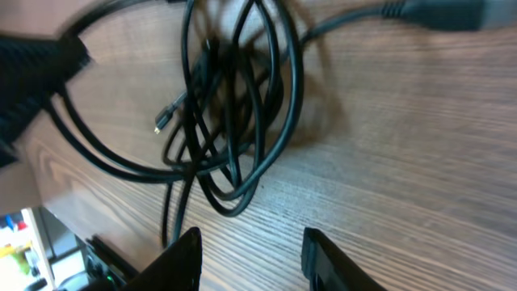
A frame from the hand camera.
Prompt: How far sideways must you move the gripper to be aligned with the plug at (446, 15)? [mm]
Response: 92 millimeters right.

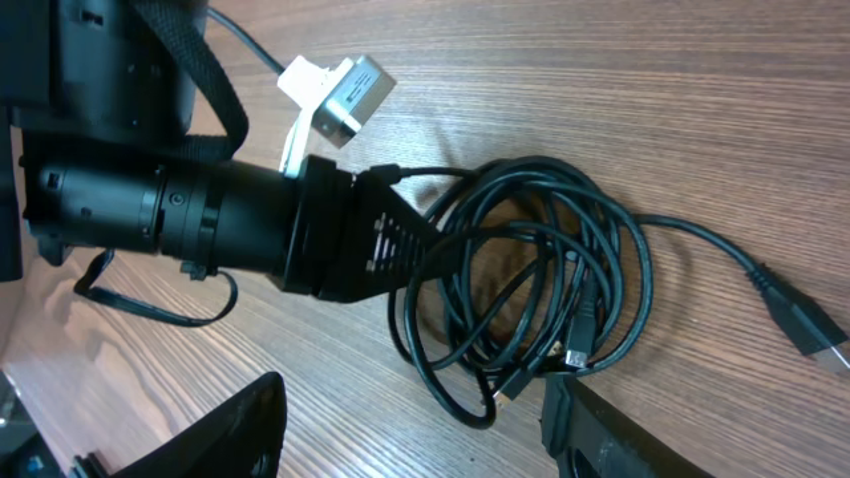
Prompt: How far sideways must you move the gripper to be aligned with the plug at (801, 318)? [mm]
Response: 166 millimeters right.

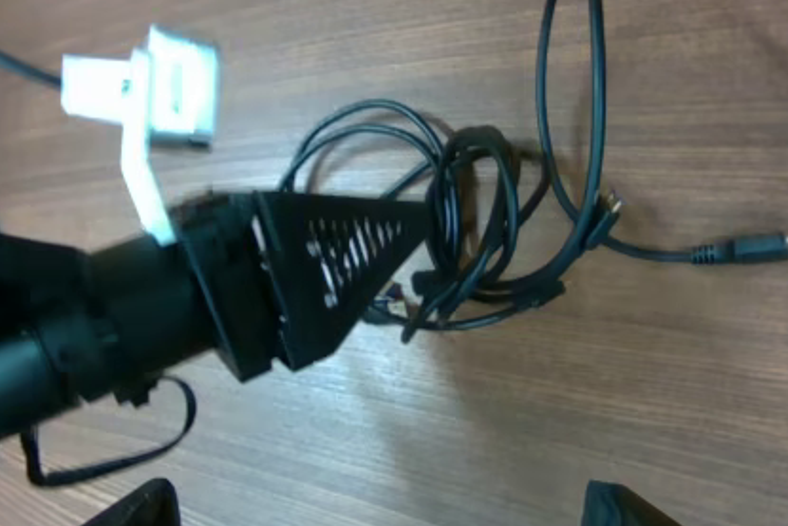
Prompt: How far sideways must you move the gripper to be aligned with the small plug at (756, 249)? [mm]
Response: 182 millimeters right.

